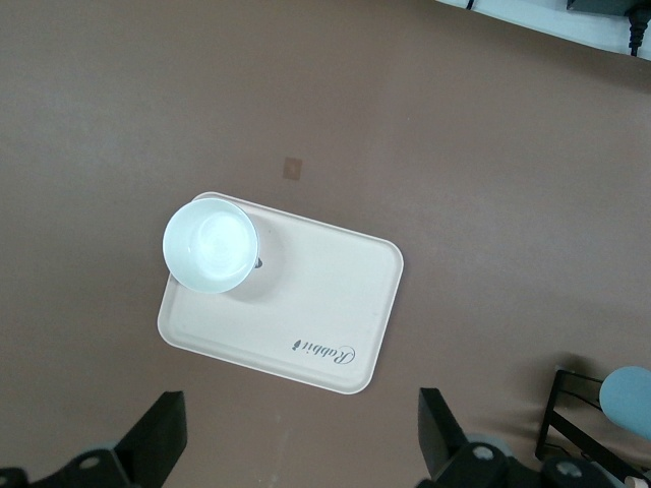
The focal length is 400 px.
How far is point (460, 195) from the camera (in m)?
0.55
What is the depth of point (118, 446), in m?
0.12
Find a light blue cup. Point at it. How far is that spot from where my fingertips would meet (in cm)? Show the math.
Where the fingertips would meet: pixel (303, 397), depth ~ 16.4 cm
Light blue cup: pixel (625, 393), depth ~ 44.4 cm
Forward = object depth - fingertip depth = 44.4 - 16.4 = 28.0 cm
Right of the fingertips ~ 34.7 cm
Down from the fingertips ~ 10.3 cm
Straight-line distance = sqrt(forward**2 + right**2 + down**2) = sqrt(28.0**2 + 34.7**2 + 10.3**2) = 45.8 cm
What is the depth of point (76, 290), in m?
0.55
